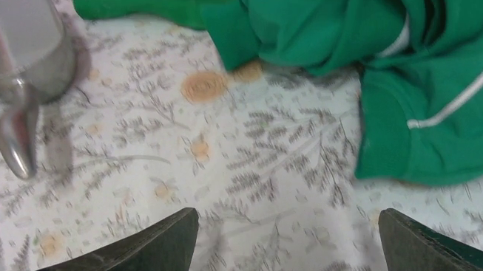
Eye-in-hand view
<question>Is the fingertip distance to the cloth near 481,79 shorter than 400 millimeters?
a. Yes
b. No</question>
<answer>a</answer>
